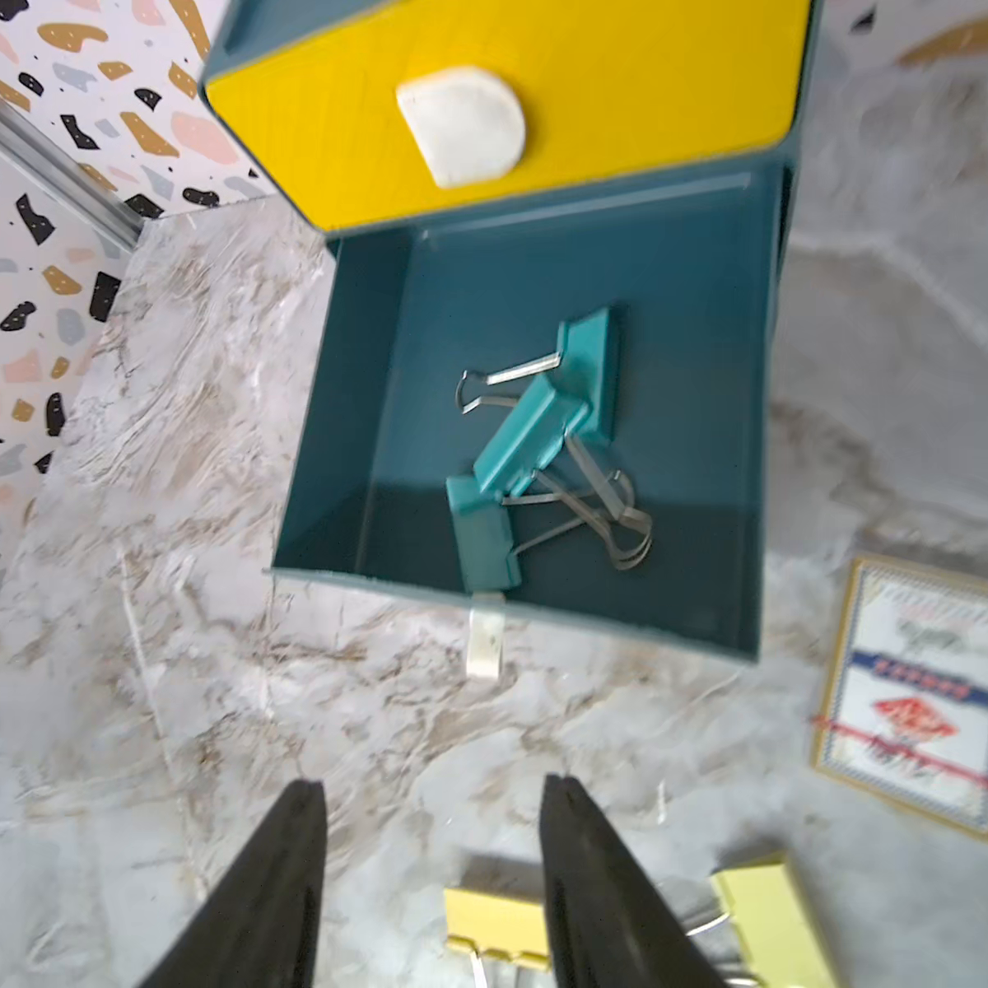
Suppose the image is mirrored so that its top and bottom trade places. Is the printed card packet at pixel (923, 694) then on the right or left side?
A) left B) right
B) right
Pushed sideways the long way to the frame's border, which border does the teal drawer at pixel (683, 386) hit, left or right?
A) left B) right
A) left
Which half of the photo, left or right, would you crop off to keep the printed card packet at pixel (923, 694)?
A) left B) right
A) left
